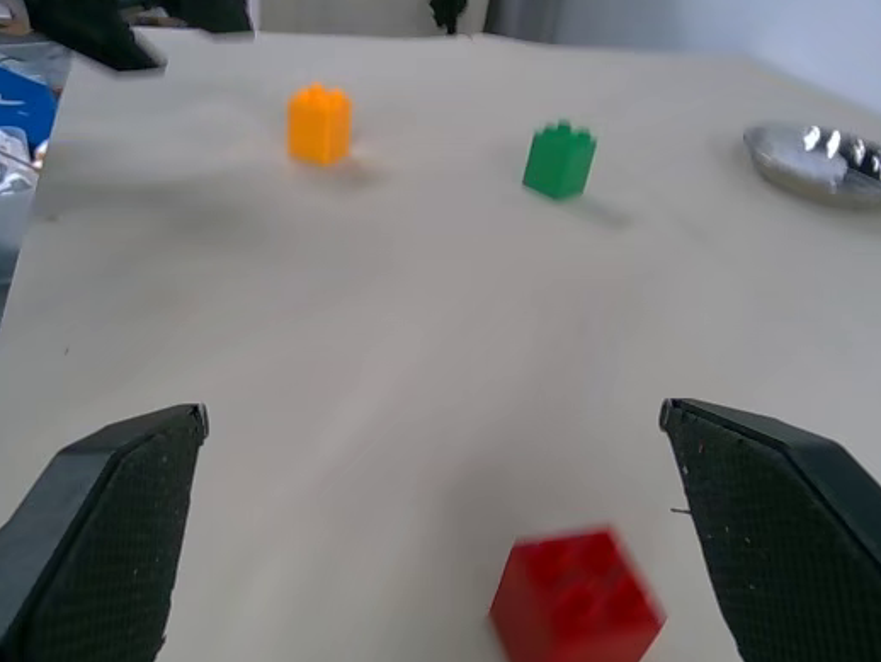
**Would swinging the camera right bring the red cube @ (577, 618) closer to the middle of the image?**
yes

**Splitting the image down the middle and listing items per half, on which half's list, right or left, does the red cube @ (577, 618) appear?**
right

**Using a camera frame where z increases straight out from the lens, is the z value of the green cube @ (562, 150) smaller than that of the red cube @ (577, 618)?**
no

